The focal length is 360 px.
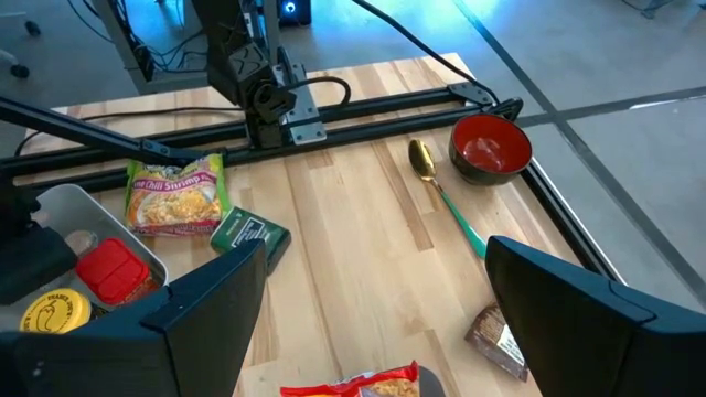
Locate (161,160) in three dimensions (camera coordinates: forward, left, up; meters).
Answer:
(0.475, 0.252, 0.047)

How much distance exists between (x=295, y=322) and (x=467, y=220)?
10.69 inches

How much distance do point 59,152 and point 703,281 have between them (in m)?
2.08

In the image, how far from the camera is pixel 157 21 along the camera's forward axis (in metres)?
2.04

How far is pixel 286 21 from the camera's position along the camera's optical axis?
7.219 feet

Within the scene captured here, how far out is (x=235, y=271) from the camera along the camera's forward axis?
0.272 feet

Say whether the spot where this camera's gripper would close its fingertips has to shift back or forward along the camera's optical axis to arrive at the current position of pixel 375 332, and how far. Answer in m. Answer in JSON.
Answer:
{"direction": "forward", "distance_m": 0.305}

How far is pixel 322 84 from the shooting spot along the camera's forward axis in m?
0.65

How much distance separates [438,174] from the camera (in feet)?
1.80

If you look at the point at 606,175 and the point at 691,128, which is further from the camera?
the point at 691,128

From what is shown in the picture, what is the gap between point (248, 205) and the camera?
1.639 ft

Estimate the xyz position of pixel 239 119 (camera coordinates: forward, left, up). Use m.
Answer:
(0.571, 0.176, 0.121)

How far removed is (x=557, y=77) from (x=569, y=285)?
8.060 feet

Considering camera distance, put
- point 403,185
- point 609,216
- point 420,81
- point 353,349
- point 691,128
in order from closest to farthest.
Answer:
point 353,349 < point 403,185 < point 420,81 < point 609,216 < point 691,128

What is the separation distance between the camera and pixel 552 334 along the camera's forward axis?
3.10 inches

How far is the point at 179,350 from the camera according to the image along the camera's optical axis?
62 millimetres

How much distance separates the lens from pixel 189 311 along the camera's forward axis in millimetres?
65

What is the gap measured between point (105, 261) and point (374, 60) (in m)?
1.96

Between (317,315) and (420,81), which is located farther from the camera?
(420,81)

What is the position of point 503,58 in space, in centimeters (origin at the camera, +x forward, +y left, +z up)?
(217.3, -93.3, 83.5)

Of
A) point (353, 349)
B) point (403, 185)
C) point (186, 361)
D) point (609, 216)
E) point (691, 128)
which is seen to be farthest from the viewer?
point (691, 128)

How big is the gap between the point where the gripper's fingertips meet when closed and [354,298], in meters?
0.34

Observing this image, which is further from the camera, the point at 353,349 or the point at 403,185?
the point at 403,185

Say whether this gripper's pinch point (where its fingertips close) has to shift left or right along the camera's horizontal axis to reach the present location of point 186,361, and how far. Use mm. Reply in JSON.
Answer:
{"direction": "left", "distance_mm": 40}

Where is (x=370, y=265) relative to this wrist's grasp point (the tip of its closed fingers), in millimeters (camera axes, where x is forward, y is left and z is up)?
(351, -14, -70)

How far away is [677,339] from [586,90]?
2477 millimetres

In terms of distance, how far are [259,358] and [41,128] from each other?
1.152 feet
